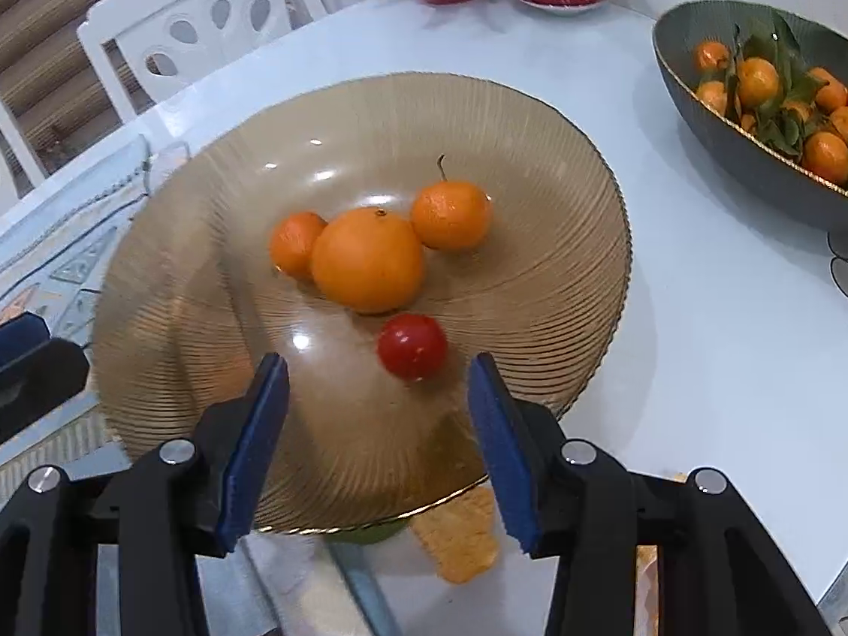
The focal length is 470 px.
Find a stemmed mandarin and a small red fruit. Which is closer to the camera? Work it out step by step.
Stemmed mandarin: at (451, 214), depth ≈ 23.7 cm
Small red fruit: at (412, 345), depth ≈ 20.9 cm
Depths: 20.9 < 23.7
Closer to the camera: small red fruit
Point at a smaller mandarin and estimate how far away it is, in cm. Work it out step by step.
Position in the image: (297, 244)
Edge pixels: (284, 274), (304, 212)
Span in pixels = √((304 - 284)² + (274 - 212)²) = 65 px
Actual span ≈ 3.8 cm
Depth = focal length · actual span / span in pixels = 470 · 3.8 / 65 = 27.5 cm
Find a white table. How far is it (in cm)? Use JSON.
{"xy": [713, 355], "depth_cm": 18.9}
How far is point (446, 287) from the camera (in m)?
0.256
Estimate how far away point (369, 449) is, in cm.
20.5
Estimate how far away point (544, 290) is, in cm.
21.8
